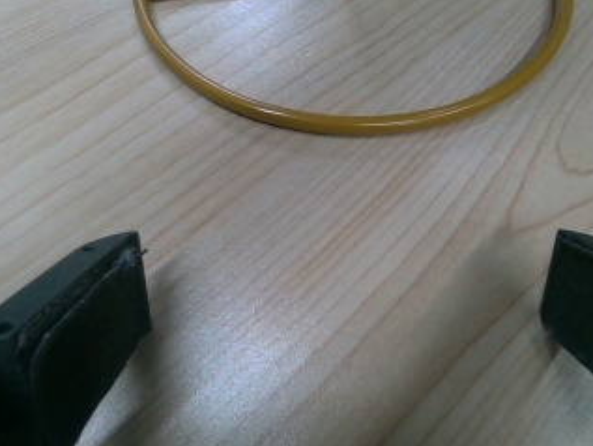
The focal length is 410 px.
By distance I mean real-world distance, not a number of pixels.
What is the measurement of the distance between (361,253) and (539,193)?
0.169 feet

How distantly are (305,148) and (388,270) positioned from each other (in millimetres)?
42

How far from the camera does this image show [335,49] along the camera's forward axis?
13.3 centimetres

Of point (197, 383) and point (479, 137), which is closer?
point (197, 383)

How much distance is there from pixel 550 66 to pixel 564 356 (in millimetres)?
91

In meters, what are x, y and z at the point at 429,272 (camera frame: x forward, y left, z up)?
(0.098, -0.032, -0.012)

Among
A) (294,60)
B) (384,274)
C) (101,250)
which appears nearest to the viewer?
(101,250)

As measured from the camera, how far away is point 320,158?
0.373 feet

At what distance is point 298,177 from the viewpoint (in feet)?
0.365

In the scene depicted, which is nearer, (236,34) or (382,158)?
(382,158)

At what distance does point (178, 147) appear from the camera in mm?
116

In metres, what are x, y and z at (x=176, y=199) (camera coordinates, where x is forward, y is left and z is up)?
(0.109, 0.032, 0.006)

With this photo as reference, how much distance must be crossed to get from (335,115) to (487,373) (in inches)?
3.09

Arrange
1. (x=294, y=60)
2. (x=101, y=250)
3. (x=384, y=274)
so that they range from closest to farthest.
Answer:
(x=101, y=250) < (x=384, y=274) < (x=294, y=60)

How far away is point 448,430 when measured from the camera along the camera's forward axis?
8.3 centimetres

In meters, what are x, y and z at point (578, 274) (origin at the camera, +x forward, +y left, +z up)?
(0.070, -0.049, -0.009)

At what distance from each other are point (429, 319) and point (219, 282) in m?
0.050

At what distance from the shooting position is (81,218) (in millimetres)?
107

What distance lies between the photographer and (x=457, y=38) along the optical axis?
0.440 ft

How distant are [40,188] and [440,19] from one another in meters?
0.137

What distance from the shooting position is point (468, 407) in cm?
8.5

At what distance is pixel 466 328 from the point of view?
3.63 inches

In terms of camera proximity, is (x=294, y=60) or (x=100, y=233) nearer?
(x=100, y=233)
